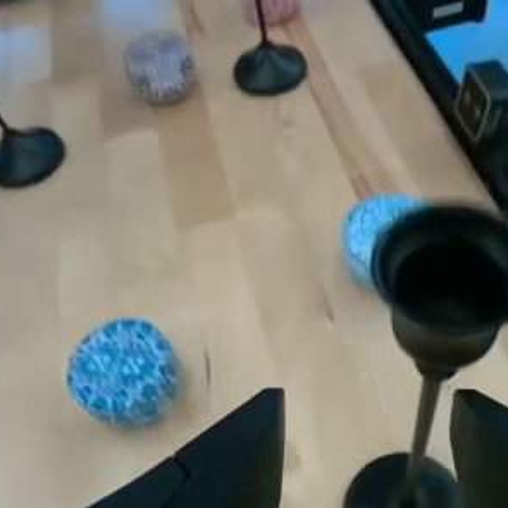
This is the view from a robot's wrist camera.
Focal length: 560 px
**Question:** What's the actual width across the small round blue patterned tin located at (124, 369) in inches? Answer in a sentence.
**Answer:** My estimate is 2.4in.

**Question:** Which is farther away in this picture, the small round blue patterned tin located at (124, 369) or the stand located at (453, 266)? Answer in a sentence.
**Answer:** The small round blue patterned tin lies farther out.

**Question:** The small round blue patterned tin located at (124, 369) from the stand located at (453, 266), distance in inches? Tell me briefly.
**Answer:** Around 10.2in, point to point.

